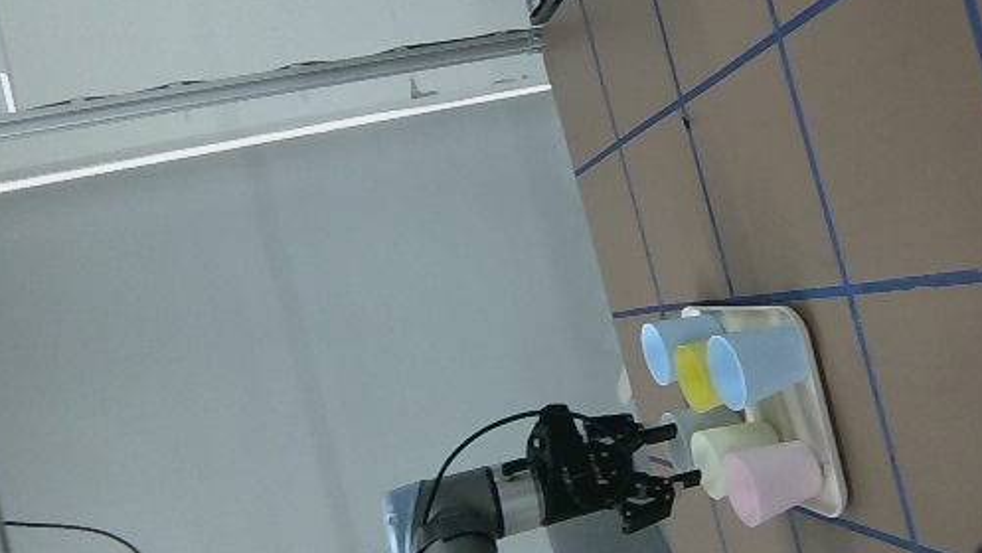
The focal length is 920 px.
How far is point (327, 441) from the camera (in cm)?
250.8
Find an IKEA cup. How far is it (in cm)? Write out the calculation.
Position in the image: (775, 478)
Opposite edges: (730, 495), (813, 453)
Apparent span = √((813 − 730)² + (495 − 453)²) = 93 px
Actual span ≈ 9.6 cm
Distance from the camera = focal length × actual span ÷ apparent span = 920 × 9.6 ÷ 93 = 95.0 cm
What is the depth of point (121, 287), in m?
2.40
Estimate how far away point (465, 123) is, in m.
2.70
